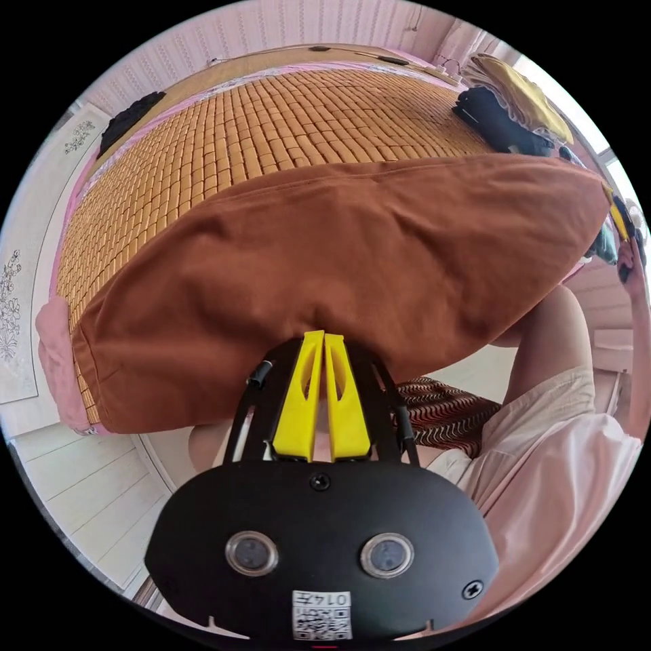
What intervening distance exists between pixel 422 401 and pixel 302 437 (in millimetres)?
547

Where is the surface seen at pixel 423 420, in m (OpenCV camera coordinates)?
(0.228, 0.212, 0.395)

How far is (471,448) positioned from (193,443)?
48.6 centimetres

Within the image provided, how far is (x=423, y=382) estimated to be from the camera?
0.676m

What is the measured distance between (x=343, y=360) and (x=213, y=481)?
78mm

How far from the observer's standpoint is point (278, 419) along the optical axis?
6.8 centimetres

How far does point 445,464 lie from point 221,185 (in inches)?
22.34

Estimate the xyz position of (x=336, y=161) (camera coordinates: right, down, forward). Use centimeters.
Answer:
(1.3, -28.0, 23.8)

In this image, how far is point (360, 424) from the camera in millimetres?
68

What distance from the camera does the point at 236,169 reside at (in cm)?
23.4

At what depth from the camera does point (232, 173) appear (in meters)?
0.233

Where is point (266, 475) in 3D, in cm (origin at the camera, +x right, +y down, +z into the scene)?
(-1.8, 4.3, 4.6)

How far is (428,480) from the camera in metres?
0.044

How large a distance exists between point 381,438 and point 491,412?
487 mm

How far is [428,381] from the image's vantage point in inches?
26.96

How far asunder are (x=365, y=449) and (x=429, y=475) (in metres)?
0.024

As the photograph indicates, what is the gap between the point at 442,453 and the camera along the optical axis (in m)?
0.235

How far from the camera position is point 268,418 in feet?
0.223
